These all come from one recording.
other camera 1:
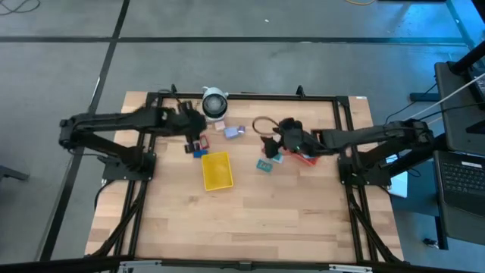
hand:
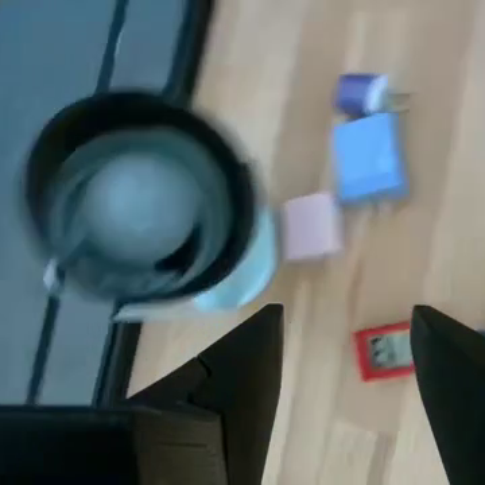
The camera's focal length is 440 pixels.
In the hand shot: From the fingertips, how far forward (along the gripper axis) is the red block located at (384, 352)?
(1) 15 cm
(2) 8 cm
1
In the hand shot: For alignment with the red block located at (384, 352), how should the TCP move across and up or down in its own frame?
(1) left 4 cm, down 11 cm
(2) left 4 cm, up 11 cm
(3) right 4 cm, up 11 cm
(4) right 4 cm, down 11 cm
4
